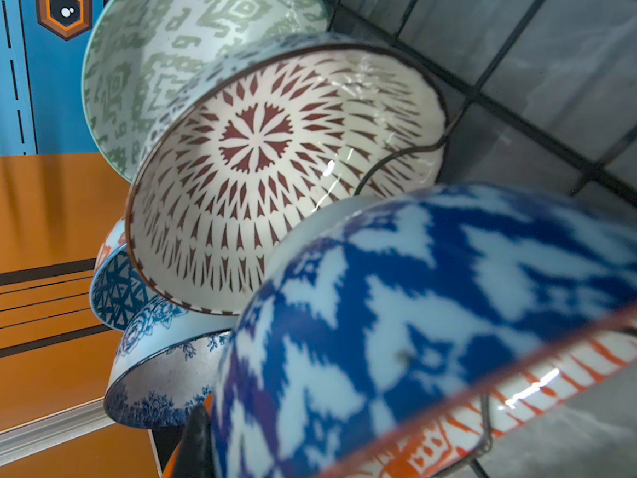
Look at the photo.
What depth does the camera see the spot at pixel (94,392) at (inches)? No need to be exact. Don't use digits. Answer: Twenty-seven inches.
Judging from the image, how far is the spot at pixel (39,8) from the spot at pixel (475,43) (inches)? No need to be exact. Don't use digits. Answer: Twelve inches.
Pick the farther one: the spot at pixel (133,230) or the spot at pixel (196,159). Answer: The spot at pixel (196,159).
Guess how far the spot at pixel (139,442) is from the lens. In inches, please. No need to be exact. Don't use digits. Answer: Twenty-nine inches.
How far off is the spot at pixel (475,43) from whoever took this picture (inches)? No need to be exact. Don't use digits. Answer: Six inches.
